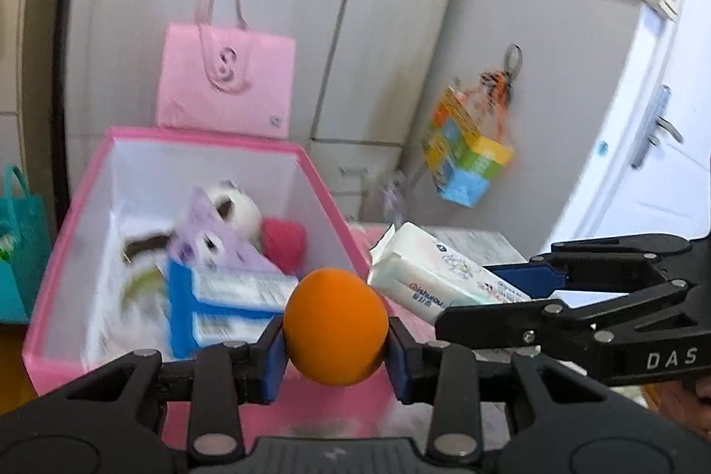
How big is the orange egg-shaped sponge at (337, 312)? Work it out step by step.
Physical span ≈ 3.8 cm
Endpoints: (324, 385), (345, 271)
Apparent span = √((345 − 324)² + (385 − 271)²) = 116 px
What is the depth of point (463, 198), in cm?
100.4
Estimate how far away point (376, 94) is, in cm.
120.3
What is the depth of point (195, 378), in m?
0.09
